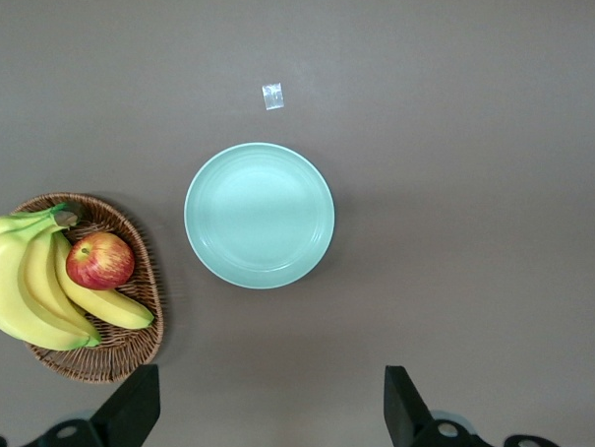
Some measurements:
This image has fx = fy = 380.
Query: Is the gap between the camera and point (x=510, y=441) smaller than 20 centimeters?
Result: yes
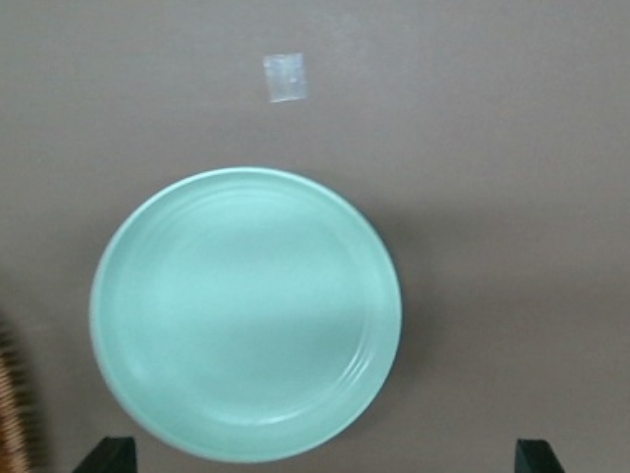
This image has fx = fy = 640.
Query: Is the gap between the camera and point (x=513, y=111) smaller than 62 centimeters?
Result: yes
